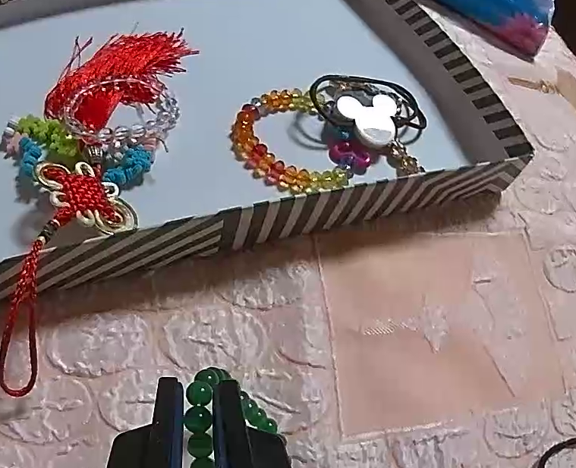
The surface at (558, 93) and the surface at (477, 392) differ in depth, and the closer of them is the surface at (477, 392).
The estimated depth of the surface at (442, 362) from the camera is 20.0 cm.
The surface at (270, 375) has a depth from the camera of 18.2 cm.
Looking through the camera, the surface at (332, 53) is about 29.7 cm away.
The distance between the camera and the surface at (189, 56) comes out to 27.0 cm.
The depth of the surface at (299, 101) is 26.2 cm.
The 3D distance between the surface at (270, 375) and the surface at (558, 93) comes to 35.6 cm.
